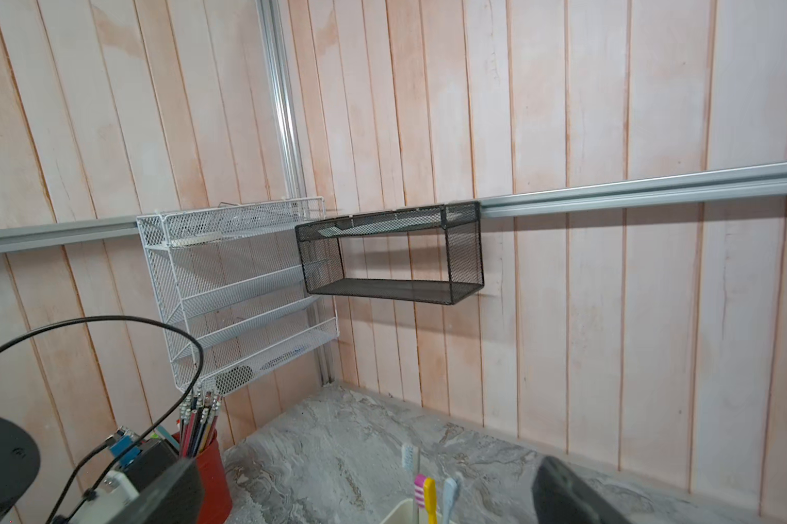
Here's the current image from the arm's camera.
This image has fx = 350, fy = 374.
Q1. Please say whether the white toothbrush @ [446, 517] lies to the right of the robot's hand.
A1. Yes.

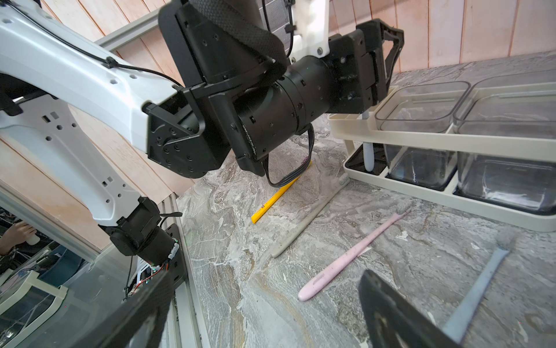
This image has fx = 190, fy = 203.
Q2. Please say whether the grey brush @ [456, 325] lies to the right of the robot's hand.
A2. Yes.

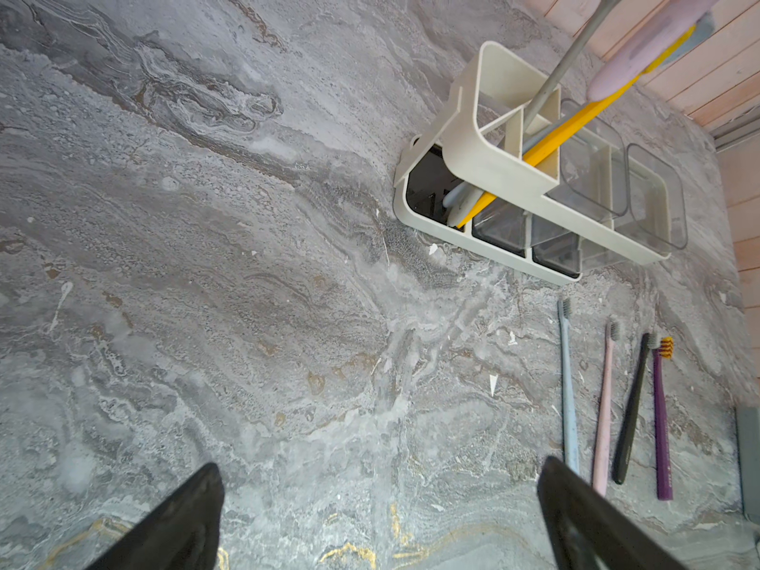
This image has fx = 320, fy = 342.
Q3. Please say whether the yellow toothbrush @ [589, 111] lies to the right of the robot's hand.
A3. Yes.

